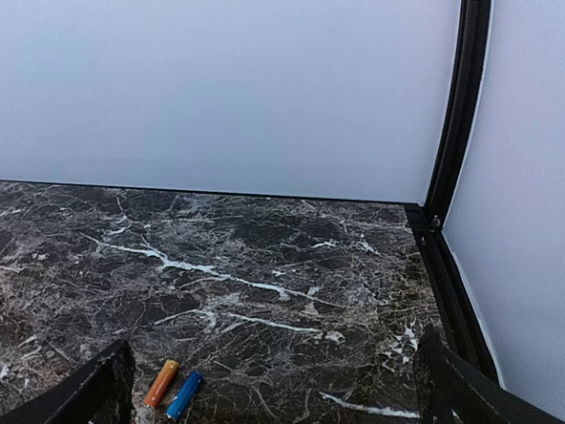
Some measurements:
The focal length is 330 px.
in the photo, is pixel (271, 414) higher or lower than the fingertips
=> lower
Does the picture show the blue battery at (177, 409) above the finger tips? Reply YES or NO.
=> NO
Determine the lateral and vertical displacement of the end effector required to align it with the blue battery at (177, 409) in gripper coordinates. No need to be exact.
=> left 68 mm and down 131 mm
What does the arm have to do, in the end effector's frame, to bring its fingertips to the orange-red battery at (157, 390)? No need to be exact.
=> left 86 mm, down 130 mm and forward 58 mm
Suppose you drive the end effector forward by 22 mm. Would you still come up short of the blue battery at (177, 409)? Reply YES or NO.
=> YES
